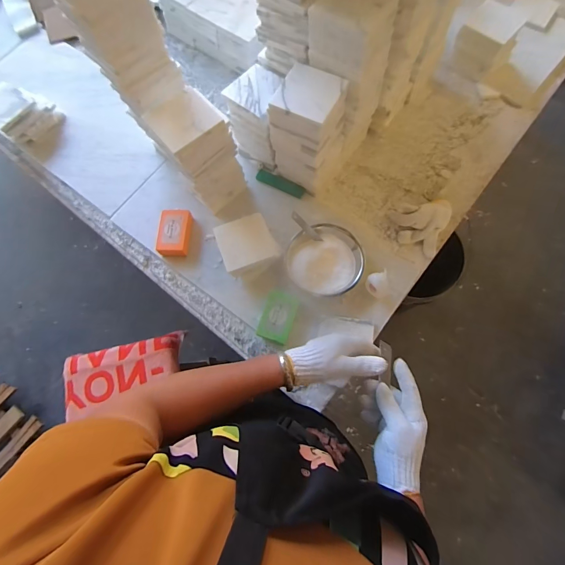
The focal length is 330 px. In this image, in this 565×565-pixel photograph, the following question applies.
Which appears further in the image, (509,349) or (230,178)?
(509,349)

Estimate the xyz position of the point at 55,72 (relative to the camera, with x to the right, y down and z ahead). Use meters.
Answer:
(-0.584, -0.541, 0.858)

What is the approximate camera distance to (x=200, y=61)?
0.878 meters

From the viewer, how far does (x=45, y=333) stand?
4.838ft

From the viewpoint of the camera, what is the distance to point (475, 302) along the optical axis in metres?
1.448

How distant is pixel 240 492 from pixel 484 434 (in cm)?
136.0

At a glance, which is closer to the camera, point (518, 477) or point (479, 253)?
point (518, 477)

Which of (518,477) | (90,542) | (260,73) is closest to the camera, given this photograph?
(90,542)

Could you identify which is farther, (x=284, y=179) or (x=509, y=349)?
(x=509, y=349)

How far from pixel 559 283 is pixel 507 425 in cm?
71.7

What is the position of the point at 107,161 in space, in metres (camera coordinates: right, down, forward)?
(-0.420, -0.291, 0.800)

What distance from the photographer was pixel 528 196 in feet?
5.323

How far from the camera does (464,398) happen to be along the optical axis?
1309mm

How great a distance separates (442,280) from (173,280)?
929mm

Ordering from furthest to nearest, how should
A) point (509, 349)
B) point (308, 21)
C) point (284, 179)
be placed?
point (509, 349)
point (284, 179)
point (308, 21)

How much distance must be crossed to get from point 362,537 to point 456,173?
718 millimetres

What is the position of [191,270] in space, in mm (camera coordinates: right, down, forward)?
(-190, -24, 690)

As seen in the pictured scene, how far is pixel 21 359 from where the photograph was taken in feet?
4.676

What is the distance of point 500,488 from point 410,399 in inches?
44.56

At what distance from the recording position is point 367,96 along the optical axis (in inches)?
24.80

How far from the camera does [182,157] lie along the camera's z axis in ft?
1.763

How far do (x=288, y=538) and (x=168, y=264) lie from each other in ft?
1.840

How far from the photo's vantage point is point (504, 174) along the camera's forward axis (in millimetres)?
1665
